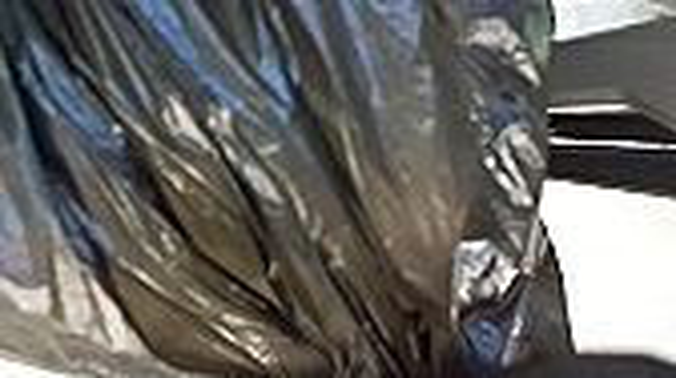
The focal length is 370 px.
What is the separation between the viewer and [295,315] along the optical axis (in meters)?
0.135

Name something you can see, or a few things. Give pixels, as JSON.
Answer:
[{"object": "dark trash bag", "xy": [303, 182]}]

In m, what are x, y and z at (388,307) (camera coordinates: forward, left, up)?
(0.132, -0.018, -0.043)

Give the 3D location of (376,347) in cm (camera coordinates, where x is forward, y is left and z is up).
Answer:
(13.3, -1.4, -5.8)

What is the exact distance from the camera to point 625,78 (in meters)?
0.170

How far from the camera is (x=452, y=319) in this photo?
0.129m

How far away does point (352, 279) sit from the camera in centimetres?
13.2

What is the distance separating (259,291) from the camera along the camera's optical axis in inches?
5.40

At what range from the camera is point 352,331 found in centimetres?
13.1

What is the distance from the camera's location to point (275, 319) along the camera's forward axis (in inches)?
5.36

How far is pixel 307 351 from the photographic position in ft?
0.439
